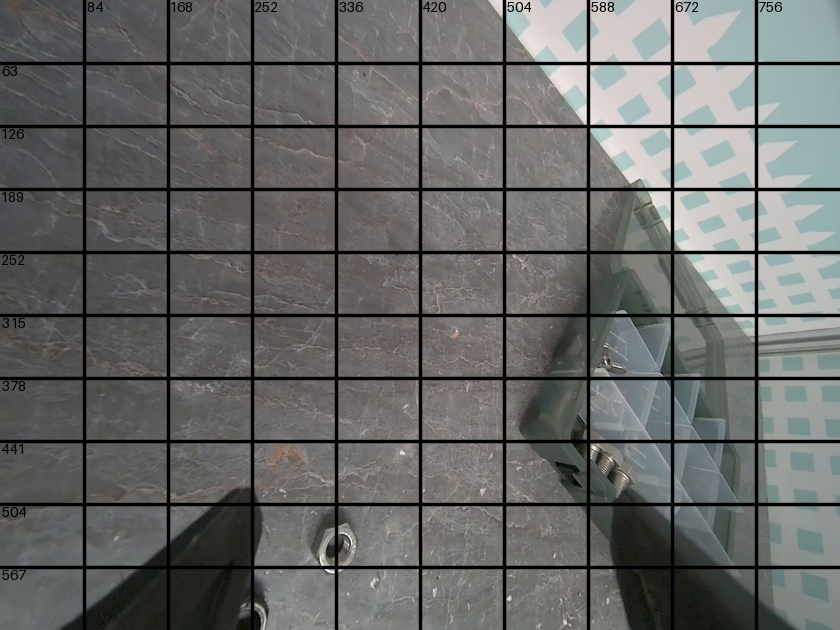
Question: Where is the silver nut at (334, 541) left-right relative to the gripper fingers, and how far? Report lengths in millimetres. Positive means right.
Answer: -53

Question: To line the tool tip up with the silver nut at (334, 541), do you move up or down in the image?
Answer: down

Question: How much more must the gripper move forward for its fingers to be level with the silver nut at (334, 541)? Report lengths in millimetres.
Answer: 65

